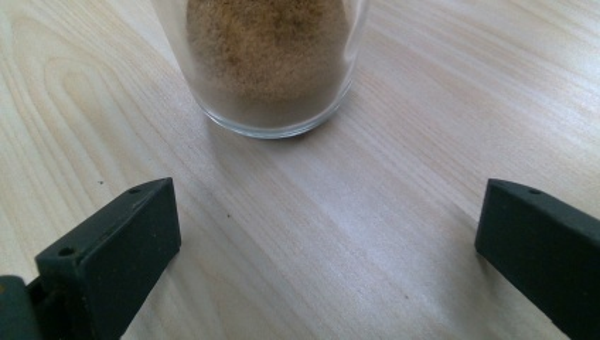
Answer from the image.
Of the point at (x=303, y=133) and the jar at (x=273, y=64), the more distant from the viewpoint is the point at (x=303, y=133).
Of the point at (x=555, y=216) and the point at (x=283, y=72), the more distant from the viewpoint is the point at (x=283, y=72).
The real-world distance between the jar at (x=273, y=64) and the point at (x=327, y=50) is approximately two centimetres.
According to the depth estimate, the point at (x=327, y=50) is ten centimetres from the camera.
